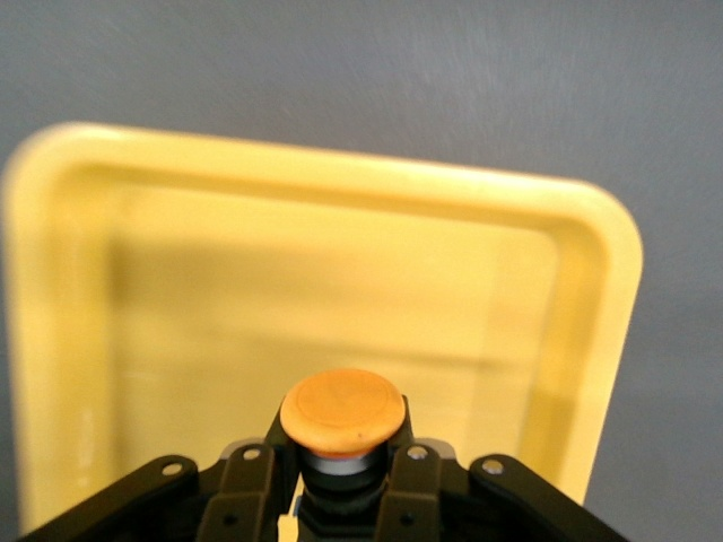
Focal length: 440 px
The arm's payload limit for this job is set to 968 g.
Operator: what depth is the point @ (342,411) at
Roughly is fine.
Robot: 13 cm
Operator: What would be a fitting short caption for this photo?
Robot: Yellow tray beneath a robot gripper
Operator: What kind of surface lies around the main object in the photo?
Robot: A plain grey surface
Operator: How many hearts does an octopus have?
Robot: An octopus has three hearts.
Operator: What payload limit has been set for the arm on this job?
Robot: The payload limit is 968 g.
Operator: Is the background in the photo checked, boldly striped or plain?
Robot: Plain
